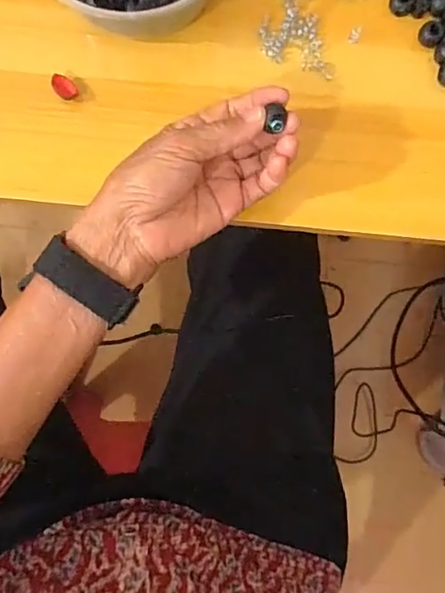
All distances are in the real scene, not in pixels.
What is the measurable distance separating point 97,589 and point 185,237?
0.220 meters

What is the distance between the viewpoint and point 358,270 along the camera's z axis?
87.7cm

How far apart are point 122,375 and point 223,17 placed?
609 mm

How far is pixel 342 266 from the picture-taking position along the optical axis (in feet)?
2.862

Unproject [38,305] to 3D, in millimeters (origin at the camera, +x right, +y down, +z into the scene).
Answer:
(-106, 4, 300)

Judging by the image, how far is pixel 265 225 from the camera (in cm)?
36.2

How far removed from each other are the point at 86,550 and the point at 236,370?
184 mm

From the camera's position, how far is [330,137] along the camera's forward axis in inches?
14.39

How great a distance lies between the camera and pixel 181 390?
0.492m

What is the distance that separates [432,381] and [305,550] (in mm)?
479

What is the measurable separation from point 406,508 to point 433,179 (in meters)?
0.643

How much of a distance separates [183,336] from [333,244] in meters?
0.446

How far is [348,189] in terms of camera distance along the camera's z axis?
1.201 feet

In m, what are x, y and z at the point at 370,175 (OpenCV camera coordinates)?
(0.108, -0.088, 0.367)

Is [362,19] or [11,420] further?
[362,19]

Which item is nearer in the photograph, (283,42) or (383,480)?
(283,42)

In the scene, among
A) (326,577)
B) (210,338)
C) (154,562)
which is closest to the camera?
(154,562)

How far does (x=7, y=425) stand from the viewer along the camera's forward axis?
299 millimetres

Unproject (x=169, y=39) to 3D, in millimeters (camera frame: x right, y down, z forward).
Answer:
(-39, -189, 370)

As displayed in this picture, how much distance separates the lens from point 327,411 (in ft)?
1.601

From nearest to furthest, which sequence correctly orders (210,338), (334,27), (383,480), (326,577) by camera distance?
(334,27) → (326,577) → (210,338) → (383,480)

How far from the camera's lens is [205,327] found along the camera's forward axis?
48.8cm

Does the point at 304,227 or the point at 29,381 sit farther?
the point at 304,227
